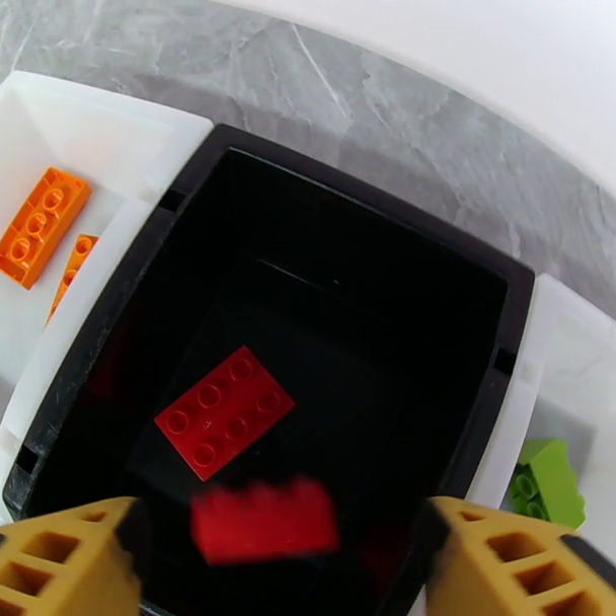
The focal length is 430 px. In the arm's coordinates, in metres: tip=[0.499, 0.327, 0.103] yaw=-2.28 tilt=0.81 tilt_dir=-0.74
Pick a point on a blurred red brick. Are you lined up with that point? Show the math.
Blurred red brick: pixel (265, 520)
Spot straight below the gripper: (280, 497)
Gap right in the picture ≈ -0.006 m
Gap up in the picture ≈ -0.009 m
Picture right, in the arm's axes = (cos(yaw), sin(yaw)) = (cos(-2.28), sin(-2.28)) = (-0.651, -0.759)
Picture up, in the arm's axes = (-sin(yaw), cos(yaw)) = (0.759, -0.651)
Move = gap right · picture right + gap up · picture up = -0.006 · (-0.651, -0.759) + (-0.009) · (0.759, -0.651) = (-0.003, 0.010) m
Goal = tip + move = (0.499, 0.327) + (-0.003, 0.010) = (0.496, 0.337) m
Length of the move = √((-0.003)² + 0.010²) = 0.010 m
Lined up (within 0.02 m)? 0.010 < 0.02, so yes
